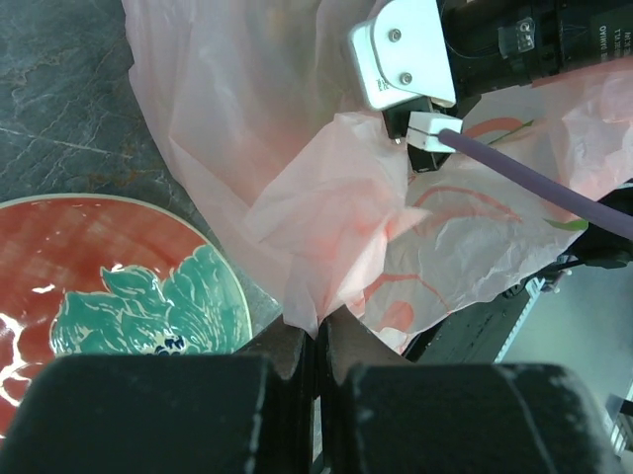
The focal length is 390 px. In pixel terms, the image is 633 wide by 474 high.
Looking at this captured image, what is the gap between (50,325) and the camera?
243 millimetres

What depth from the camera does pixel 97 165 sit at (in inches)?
10.37

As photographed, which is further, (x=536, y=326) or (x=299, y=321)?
(x=536, y=326)

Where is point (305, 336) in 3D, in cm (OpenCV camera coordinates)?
(-0.4, 2.3, 9.0)

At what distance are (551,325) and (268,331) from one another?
2.066 ft

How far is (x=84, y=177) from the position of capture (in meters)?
0.260

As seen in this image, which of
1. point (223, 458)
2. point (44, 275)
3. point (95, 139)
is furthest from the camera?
point (95, 139)

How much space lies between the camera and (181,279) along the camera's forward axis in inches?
11.05

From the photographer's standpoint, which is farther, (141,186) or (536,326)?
(536,326)

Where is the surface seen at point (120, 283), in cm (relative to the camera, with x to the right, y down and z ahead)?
(-13.8, 3.1, 26.3)

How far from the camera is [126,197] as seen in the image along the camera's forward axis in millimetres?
274

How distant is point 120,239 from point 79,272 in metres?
0.032

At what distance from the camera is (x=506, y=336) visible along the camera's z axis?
1.725 feet

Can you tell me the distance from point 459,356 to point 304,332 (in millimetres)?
435

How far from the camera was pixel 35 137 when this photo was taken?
0.803 ft

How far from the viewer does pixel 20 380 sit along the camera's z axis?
0.235m

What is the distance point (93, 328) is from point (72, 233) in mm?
65

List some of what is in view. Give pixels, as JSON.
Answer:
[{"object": "plastic bag", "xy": [326, 197]}]
